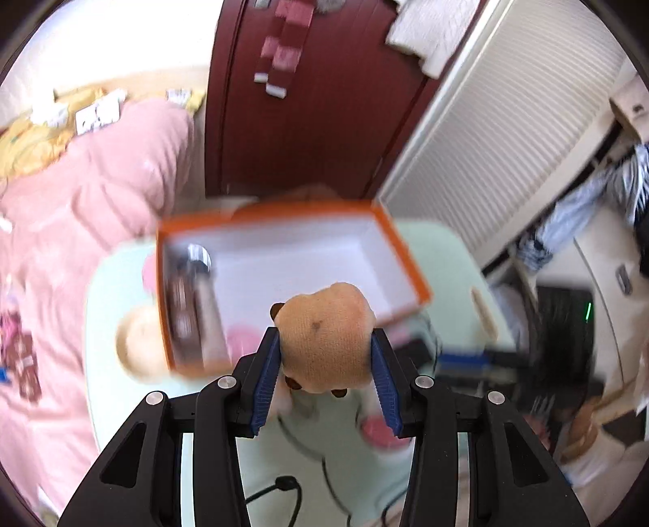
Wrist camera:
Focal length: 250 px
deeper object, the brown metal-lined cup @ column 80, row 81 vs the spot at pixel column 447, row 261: not in frame
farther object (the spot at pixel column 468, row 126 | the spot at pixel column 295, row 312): the spot at pixel column 468, row 126
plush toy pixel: column 325, row 337
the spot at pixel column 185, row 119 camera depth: 552 mm
